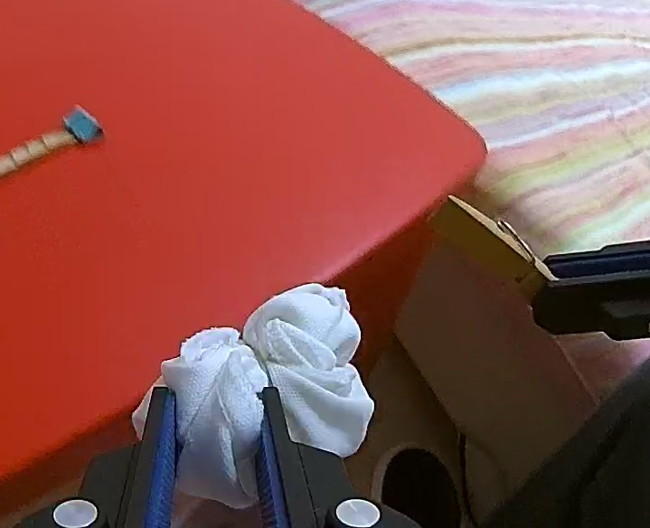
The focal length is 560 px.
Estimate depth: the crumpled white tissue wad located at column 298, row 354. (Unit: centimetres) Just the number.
13.0

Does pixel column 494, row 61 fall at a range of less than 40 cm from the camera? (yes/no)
no

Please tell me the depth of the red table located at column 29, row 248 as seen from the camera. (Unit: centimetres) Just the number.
25.7

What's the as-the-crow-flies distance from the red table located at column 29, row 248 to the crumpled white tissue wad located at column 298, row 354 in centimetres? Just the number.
19.6

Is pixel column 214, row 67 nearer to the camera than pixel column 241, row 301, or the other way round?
pixel column 241, row 301

